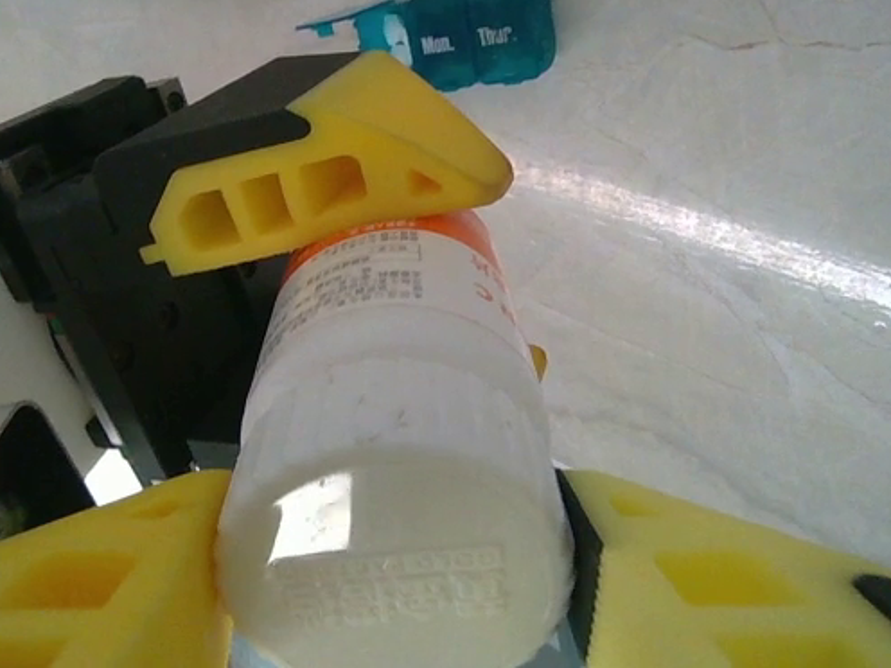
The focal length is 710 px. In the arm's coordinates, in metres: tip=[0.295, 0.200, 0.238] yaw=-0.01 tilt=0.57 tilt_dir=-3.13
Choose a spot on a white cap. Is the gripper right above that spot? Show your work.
White cap: at (390, 527)
Going straight down, the gripper lands at: (392, 505)
Offset right in the picture ≈ 0.008 m
Offset up in the picture ≈ 0.014 m (as if seen from straight overhead; perspective puts the point's pixel below the landing spot)
Picture right, in the arm's axes = (cos(yaw), sin(yaw)) = (cos(-0.01), sin(-0.01)) = (1.000, -0.010)
Picture up, in the arm's axes = (-sin(yaw), cos(yaw)) = (0.010, 1.000)
Move = offset right * picture right + offset up * picture up = 0.008 * (1.000, -0.010) + 0.014 * (0.010, 1.000) = (0.008, 0.014) m
Target = tip + move = (0.295, 0.200) + (0.008, 0.014) = (0.303, 0.214) m
Length of the move = sqrt(0.008^2 + 0.014^2) = 0.016 m
Lined up (within 0.02 m)? 0.016 < 0.02, so yes
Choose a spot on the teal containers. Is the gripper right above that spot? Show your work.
Teal containers: at (471, 42)
Going straight down, the gripper lands at: (392, 505)
Offset right in the picture ≈ -0.091 m (as if seen from straight overhead; perspective puts the point's pixel right of the landing spot)
Offset up in the picture ≈ 0.016 m
Picture right, in the arm's axes = (cos(yaw), sin(yaw)) = (cos(-0.01), sin(-0.01)) = (1.000, -0.010)
Picture up, in the arm's axes = (-sin(yaw), cos(yaw)) = (0.010, 1.000)
Move = offset right * picture right + offset up * picture up = -0.091 * (1.000, -0.010) + 0.016 * (0.010, 1.000) = (-0.091, 0.017) m
Target = tip + move = (0.295, 0.200) + (-0.091, 0.017) = (0.204, 0.217) m
Length of the move = sqrt((-0.091)^2 + 0.017^2) = 0.093 m
Lined up (within 0.02 m)? 0.093 >= 0.02, so no
